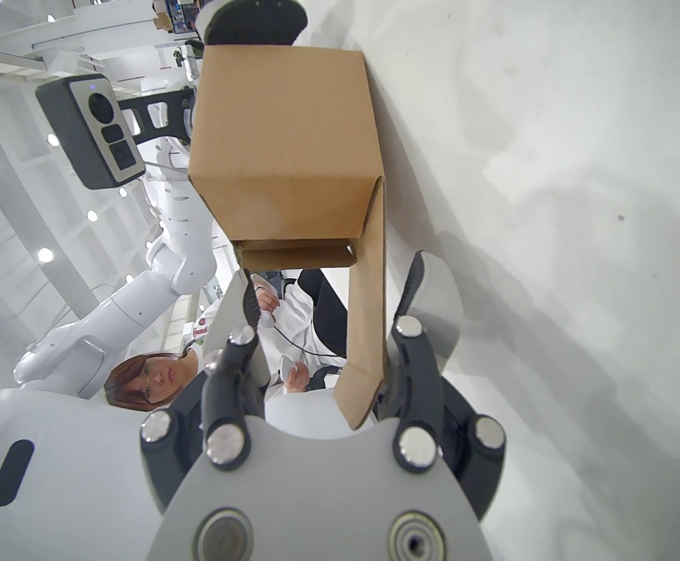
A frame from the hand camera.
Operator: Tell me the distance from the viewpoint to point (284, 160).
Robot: 4.0 in from the camera.
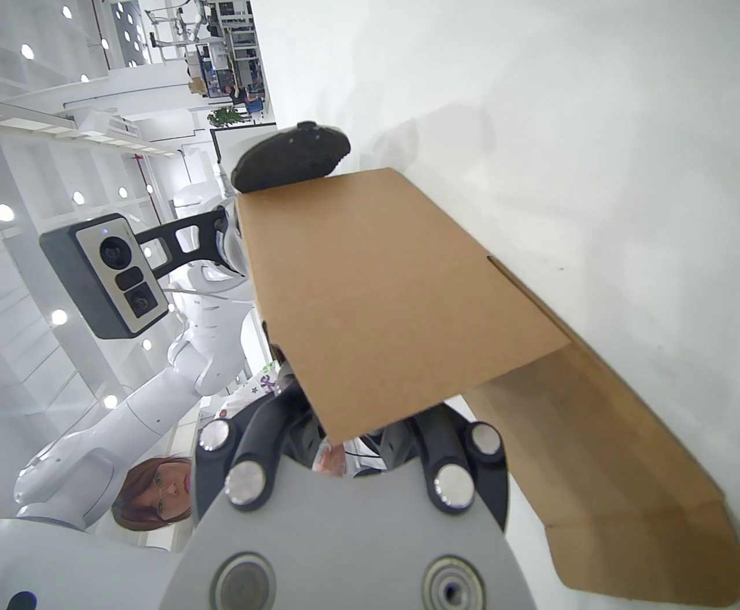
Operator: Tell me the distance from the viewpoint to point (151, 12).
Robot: 159.9 in from the camera.
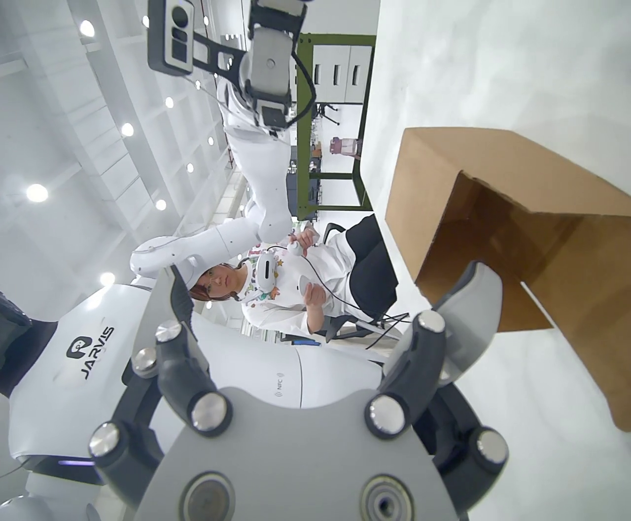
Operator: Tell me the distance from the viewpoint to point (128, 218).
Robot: 168.8 in from the camera.
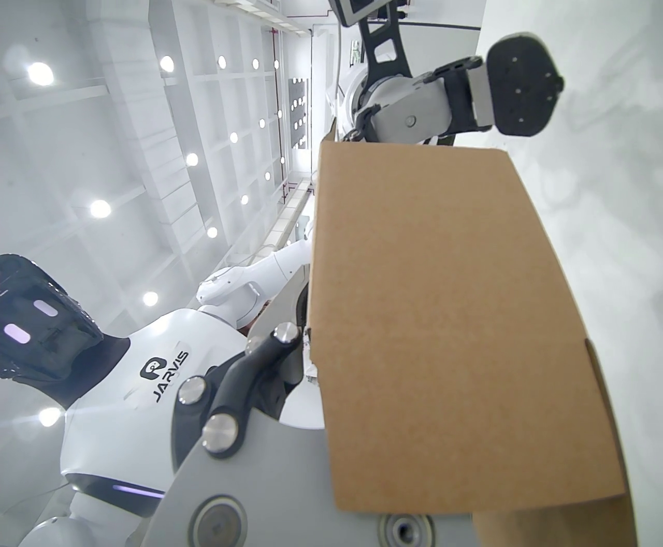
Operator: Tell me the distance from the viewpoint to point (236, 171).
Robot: 234.8 in from the camera.
